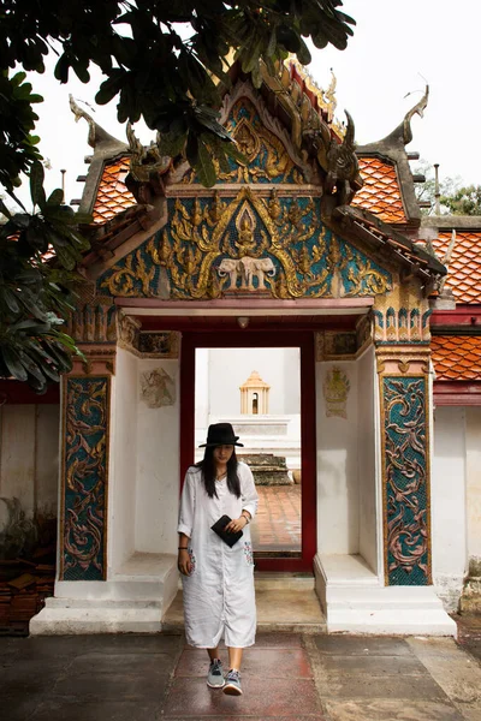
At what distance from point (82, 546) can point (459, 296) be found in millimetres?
4234

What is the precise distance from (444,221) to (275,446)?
12626 mm

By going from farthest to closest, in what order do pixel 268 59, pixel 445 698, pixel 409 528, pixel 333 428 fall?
pixel 333 428 > pixel 409 528 > pixel 445 698 > pixel 268 59

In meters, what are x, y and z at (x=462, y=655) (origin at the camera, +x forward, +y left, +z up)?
(5.41, -1.67, -2.22)

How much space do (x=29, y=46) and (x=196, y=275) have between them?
271 cm

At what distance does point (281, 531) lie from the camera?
10453mm

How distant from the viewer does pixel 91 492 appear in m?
6.09

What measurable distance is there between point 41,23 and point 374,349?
3719 mm

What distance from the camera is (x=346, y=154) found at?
574cm

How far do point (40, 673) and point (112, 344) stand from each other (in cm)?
260

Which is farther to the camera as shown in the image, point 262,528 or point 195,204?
point 262,528

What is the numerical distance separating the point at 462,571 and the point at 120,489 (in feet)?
10.9

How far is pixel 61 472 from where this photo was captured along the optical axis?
611 centimetres

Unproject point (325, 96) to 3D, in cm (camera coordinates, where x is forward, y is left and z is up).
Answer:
(806, -95, 297)

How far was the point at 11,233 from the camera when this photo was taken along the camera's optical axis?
3.74 m

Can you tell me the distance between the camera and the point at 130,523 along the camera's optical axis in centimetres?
685

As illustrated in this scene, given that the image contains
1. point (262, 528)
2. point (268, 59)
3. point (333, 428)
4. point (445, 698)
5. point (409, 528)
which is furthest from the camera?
point (262, 528)

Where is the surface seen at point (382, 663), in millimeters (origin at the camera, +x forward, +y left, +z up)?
(5191, -1031, -2196)

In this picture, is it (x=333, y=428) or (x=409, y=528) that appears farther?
(x=333, y=428)

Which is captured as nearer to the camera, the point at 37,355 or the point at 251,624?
the point at 37,355

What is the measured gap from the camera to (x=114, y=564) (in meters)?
6.14

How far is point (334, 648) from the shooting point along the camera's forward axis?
5527mm

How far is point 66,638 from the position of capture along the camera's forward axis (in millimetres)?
5781
